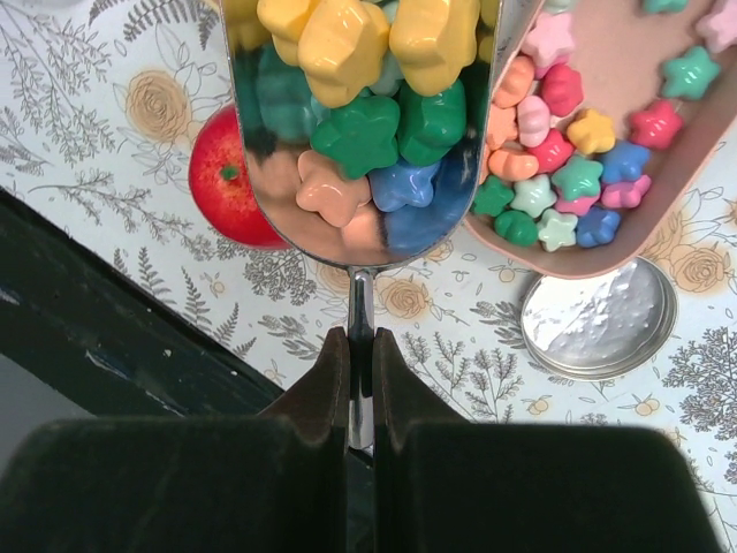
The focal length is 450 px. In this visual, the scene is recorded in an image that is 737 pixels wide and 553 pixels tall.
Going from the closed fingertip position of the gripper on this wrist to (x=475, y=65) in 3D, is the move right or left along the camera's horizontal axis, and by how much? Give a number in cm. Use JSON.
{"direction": "right", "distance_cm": 2.6}

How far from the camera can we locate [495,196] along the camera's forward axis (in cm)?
23.7

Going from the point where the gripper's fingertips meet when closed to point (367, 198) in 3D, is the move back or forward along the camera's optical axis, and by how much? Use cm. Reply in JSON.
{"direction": "back", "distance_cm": 2.2}

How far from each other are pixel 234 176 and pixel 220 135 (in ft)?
0.062

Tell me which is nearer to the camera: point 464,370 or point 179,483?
point 179,483

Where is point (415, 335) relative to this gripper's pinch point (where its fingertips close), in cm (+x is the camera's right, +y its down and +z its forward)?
(3.2, 1.7, 15.0)

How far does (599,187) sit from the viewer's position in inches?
8.90

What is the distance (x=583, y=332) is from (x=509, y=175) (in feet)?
0.383

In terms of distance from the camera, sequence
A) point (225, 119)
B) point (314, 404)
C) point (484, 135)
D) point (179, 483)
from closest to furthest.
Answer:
point (179, 483) → point (314, 404) → point (484, 135) → point (225, 119)

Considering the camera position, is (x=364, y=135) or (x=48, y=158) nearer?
(x=364, y=135)

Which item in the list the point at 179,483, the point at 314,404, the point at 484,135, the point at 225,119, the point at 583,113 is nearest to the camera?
the point at 179,483

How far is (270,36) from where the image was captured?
0.350 feet

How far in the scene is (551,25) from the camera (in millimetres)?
195

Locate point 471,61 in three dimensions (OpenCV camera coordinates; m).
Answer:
(0.024, -0.051, 0.103)

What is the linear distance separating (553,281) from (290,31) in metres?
0.220

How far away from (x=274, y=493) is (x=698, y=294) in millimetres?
303

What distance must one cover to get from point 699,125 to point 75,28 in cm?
33.2

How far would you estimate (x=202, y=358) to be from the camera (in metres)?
0.332

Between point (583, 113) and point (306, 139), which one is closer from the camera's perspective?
point (306, 139)

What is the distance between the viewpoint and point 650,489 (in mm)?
31

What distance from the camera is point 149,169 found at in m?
0.280

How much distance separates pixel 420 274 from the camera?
0.282 metres

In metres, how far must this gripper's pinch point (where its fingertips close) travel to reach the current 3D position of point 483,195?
0.127

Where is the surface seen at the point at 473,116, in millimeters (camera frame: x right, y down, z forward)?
(25, -40, 109)

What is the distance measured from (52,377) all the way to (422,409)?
383 mm

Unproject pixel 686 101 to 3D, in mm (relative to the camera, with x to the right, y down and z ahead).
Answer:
(156, -88, 219)

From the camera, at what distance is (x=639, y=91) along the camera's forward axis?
0.224m
